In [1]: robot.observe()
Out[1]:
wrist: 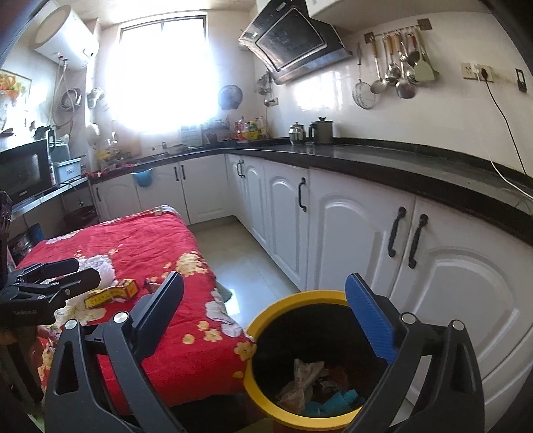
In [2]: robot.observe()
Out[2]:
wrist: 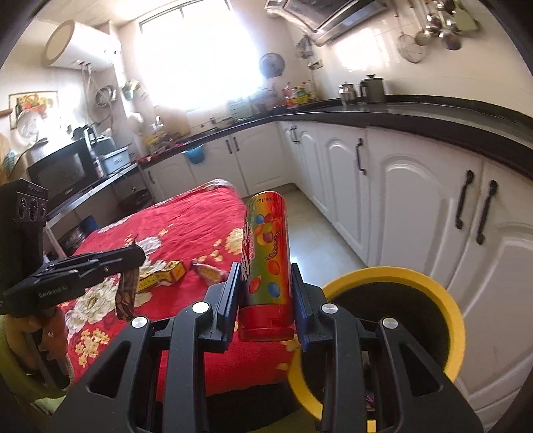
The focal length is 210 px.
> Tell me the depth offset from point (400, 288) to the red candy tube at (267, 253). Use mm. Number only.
-178
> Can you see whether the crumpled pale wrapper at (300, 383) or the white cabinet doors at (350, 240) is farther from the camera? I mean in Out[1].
white cabinet doors
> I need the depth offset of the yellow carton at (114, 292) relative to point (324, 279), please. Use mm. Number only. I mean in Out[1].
-446
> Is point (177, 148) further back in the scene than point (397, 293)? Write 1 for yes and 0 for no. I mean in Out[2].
1
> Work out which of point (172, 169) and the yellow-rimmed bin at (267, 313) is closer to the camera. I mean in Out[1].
yellow-rimmed bin at (267, 313)
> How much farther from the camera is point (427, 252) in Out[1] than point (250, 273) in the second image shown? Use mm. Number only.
222
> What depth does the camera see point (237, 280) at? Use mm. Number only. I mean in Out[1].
1218
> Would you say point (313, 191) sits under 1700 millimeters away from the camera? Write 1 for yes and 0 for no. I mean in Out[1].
1
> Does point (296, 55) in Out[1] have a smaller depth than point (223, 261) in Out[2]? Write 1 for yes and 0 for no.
0
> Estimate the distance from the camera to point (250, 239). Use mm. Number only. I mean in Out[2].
115
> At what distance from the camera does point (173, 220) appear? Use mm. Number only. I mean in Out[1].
655
